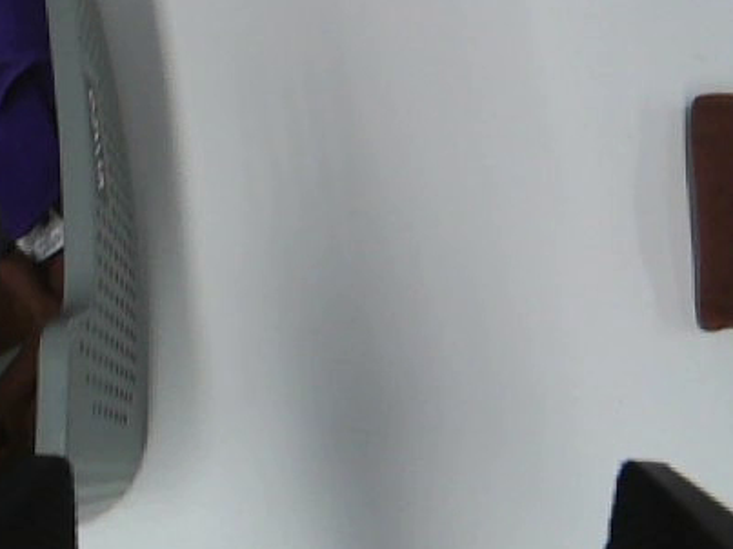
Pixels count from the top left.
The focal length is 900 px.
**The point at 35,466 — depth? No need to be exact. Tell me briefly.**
11 cm, roughly.

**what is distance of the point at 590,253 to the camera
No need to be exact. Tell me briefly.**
About 49 cm from the camera.

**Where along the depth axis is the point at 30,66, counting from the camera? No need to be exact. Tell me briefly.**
Somewhere near 39 cm.

